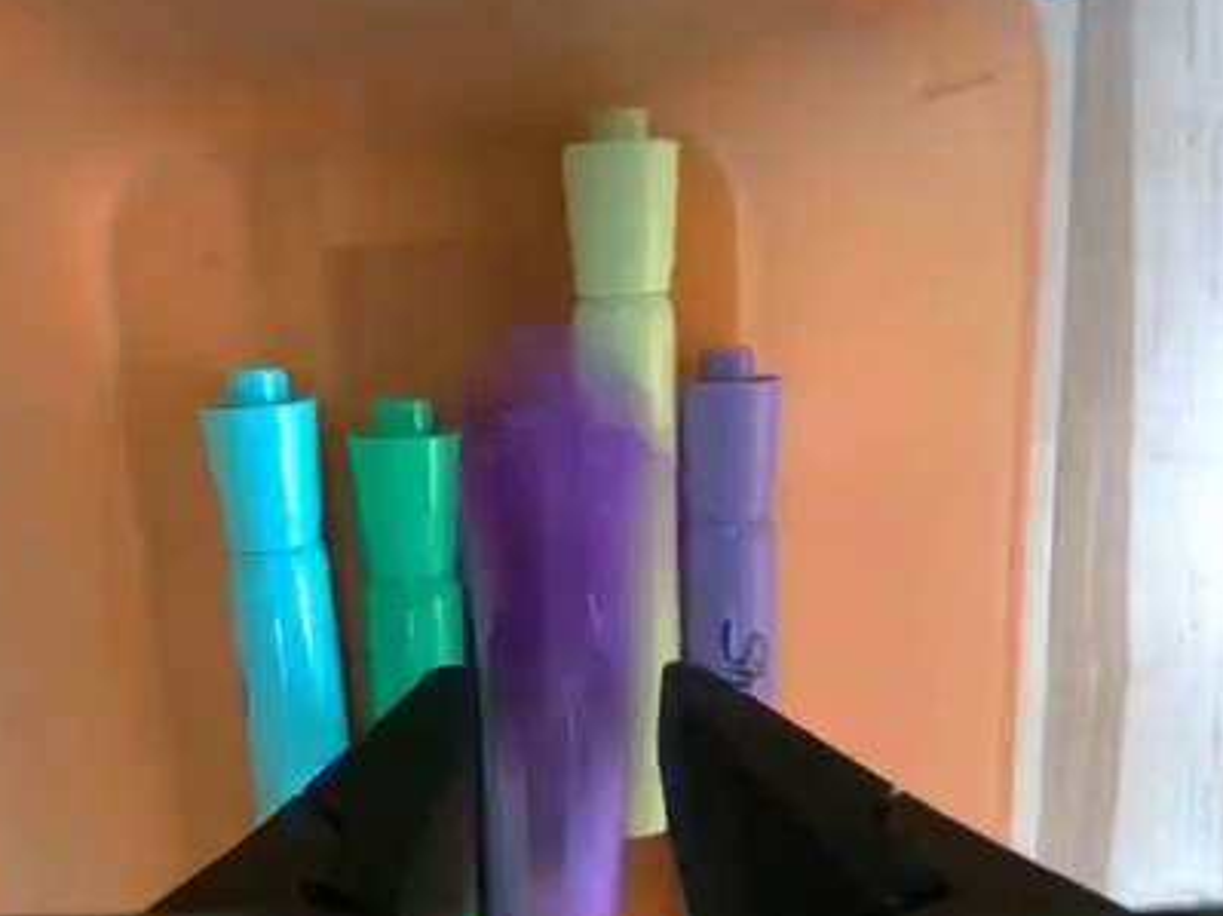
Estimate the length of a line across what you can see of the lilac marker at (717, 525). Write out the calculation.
Actual size ~ 1.6 cm
Edges: (681, 525), (773, 525)
Size in the image = 773 - 681 = 92 px
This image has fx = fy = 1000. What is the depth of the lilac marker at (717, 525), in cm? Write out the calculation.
Distance = focal length * actual size / size in the image = 1000 * 1.6 / 92 = 17.4 cm
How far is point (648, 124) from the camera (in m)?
0.168
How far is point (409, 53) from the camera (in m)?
0.162
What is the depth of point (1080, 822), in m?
0.207
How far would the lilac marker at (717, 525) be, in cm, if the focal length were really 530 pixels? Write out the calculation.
Distance = focal length * actual size / size in the image = 530 * 1.6 / 92 = 9.2 cm
